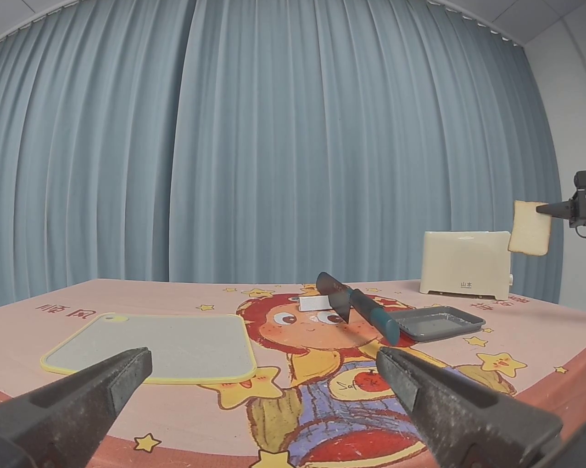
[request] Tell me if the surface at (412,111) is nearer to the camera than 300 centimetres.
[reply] yep
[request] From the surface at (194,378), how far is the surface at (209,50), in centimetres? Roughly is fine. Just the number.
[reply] 161
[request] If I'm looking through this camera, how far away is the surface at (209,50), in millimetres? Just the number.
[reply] 1149
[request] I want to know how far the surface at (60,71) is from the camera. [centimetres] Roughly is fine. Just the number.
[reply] 97
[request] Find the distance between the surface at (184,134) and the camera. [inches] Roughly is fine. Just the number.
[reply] 43
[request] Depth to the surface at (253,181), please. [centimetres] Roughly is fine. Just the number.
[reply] 116
